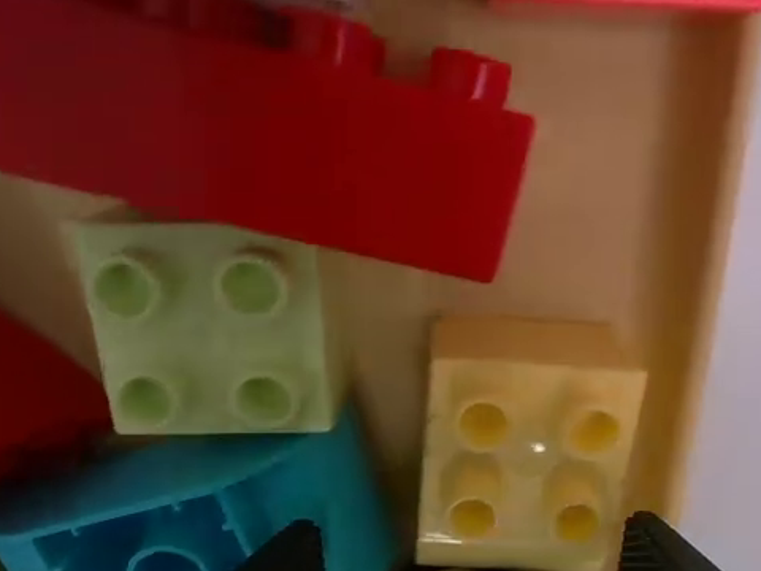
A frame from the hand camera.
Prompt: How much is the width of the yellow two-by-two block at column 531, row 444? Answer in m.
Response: roughly 0.032 metres

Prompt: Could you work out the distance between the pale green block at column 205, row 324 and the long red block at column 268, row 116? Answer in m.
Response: That's roughly 0.033 metres.

